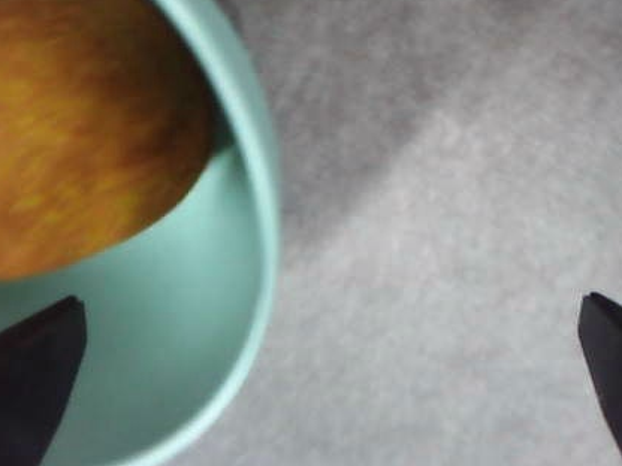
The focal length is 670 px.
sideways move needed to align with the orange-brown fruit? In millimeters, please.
left 56mm
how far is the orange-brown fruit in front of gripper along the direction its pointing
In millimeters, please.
roughly 9mm
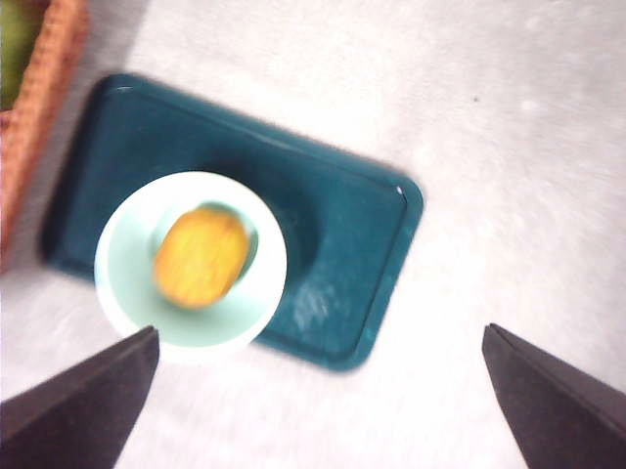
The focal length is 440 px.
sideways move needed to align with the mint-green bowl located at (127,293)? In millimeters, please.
left 131mm
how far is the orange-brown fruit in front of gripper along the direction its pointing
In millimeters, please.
roughly 165mm
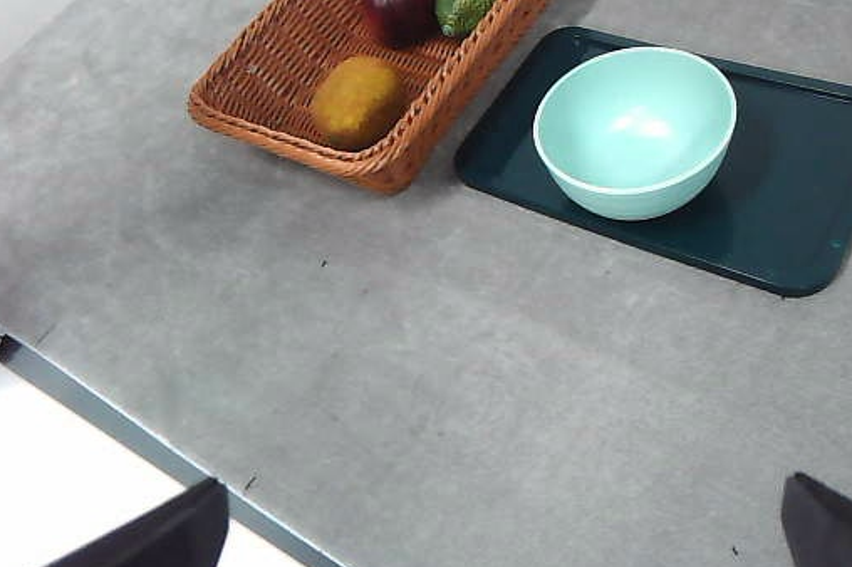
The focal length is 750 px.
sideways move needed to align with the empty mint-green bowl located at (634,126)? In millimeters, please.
right 87mm
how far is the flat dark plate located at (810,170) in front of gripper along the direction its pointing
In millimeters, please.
roughly 369mm
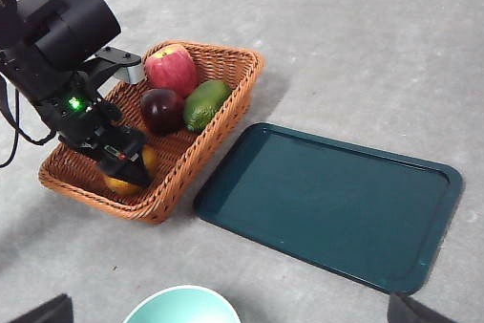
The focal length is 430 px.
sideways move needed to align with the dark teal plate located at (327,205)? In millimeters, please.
right 107mm
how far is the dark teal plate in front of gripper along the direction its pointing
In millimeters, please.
roughly 334mm
